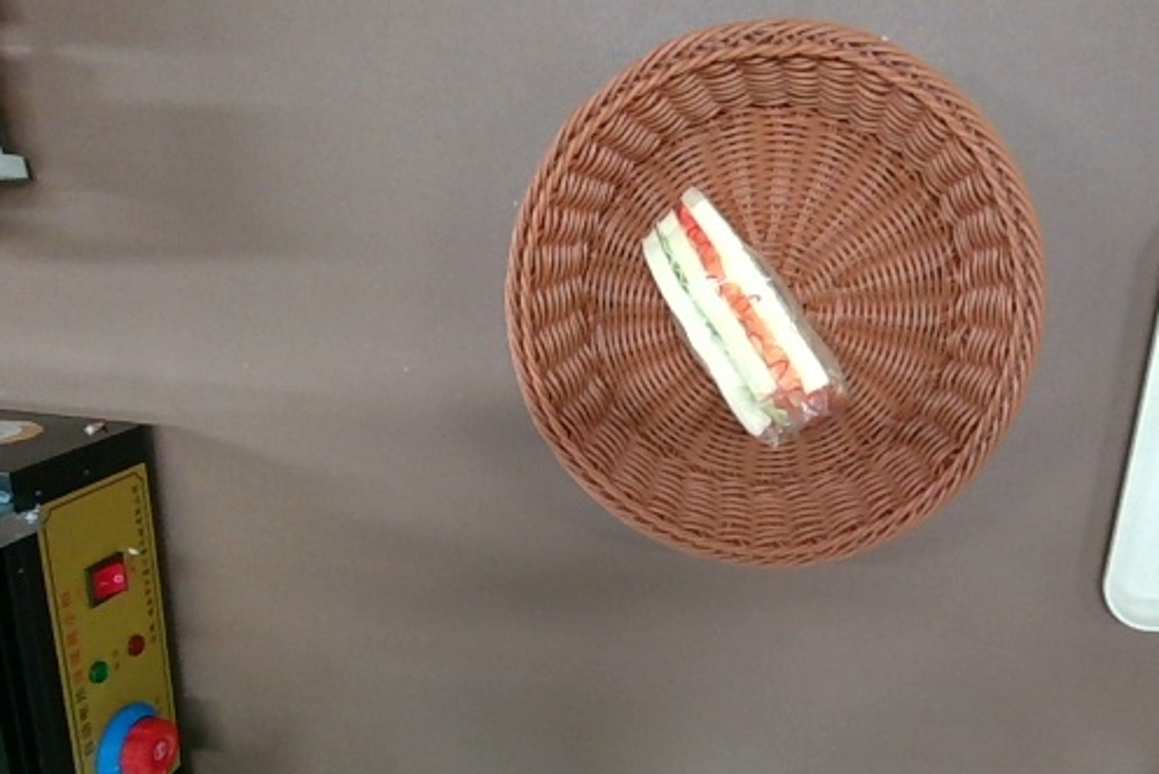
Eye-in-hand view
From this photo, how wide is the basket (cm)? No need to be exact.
29
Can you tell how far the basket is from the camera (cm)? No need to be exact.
50
